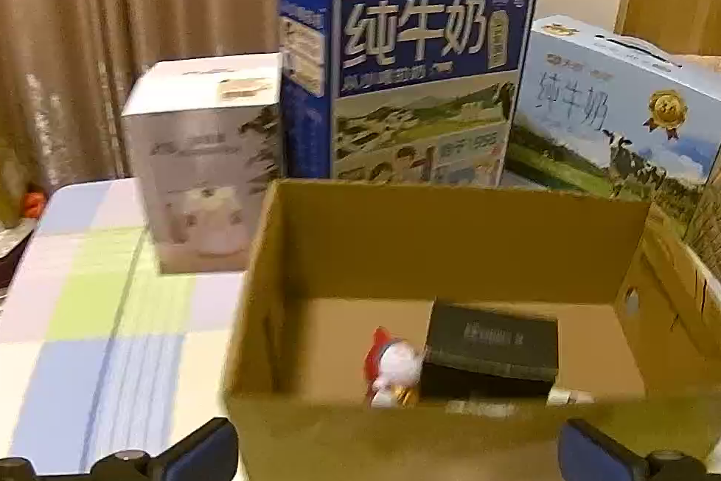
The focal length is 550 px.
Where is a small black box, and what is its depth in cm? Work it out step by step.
Position in the image: (478, 352)
Edge pixels: (425, 349), (557, 369)
Size in the image = √((557 − 425)² + (369 − 349)²) = 134 px
Physical size ≈ 7.7 cm
Depth = focal length × physical size ÷ size in the image = 550 × 7.7 ÷ 134 = 31.6 cm
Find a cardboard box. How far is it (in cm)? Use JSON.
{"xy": [346, 259], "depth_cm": 48.0}
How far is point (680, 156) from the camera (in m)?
0.556
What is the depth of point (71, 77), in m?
1.260
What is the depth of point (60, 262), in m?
0.521
